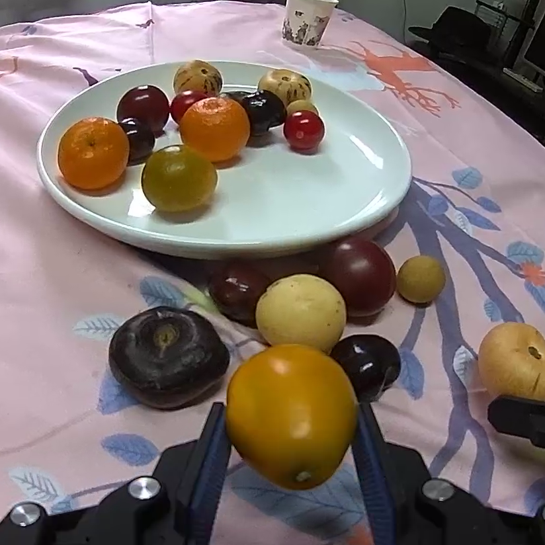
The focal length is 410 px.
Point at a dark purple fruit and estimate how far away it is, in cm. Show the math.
Location: (368, 358)
Endpoints: (353, 335), (386, 388)
Size in the image = sqrt((386 - 353)^2 + (388 - 335)^2) = 62 px
Real size: about 2.7 cm
Depth = focal length * real size / size in the image = 410 * 2.7 / 62 = 17.9 cm
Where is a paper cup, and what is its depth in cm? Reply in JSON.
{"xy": [309, 9], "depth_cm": 42.7}
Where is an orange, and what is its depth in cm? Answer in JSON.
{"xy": [214, 125], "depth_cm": 23.6}
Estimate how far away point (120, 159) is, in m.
0.215
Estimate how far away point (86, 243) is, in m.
0.203
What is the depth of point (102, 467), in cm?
13.9
